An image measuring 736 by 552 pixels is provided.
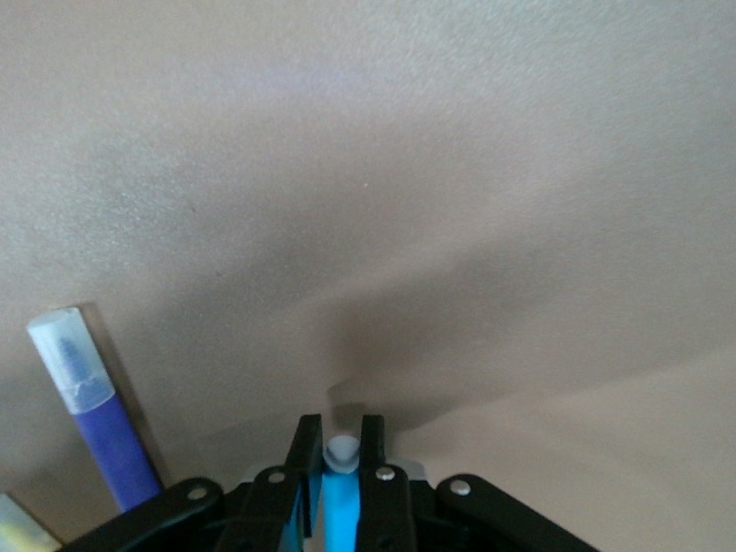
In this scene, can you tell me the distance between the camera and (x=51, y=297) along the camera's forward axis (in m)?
0.15

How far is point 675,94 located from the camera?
0.422ft

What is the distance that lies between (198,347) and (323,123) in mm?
91

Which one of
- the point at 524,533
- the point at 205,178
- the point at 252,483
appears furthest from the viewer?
the point at 205,178

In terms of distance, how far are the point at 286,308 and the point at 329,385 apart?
3.4 cm

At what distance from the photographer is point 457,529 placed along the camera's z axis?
103mm

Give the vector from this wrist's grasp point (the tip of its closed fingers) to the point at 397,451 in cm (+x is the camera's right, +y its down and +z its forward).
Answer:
(2.1, 0.9, 1.3)

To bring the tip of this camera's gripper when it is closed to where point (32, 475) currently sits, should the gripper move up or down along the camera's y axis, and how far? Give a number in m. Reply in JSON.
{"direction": "down", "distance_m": 0.023}

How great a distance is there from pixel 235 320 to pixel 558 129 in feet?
0.40

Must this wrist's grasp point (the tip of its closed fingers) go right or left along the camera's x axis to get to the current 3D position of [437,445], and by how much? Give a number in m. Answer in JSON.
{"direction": "right", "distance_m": 0.037}

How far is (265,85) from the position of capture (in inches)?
5.11

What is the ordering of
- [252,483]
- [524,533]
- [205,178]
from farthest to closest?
1. [205,178]
2. [252,483]
3. [524,533]

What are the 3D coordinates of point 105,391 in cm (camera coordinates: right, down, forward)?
(-9.7, 4.2, 16.1)

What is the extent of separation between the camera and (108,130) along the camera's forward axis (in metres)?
0.14

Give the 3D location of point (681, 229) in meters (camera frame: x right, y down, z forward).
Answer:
(0.101, -0.016, 0.143)

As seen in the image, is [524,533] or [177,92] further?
[177,92]

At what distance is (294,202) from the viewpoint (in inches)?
5.59

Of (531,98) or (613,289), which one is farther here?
(613,289)

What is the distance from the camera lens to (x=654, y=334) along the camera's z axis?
0.16 meters

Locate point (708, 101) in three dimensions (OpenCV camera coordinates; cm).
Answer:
(9.9, -5.2, 12.9)

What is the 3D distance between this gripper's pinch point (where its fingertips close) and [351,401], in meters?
0.01

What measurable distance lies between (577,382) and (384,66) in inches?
5.07

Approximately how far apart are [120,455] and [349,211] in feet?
0.42

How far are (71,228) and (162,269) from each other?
32 mm

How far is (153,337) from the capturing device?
0.16 meters

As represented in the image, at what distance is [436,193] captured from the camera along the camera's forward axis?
140 millimetres

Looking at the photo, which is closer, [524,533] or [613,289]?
[524,533]
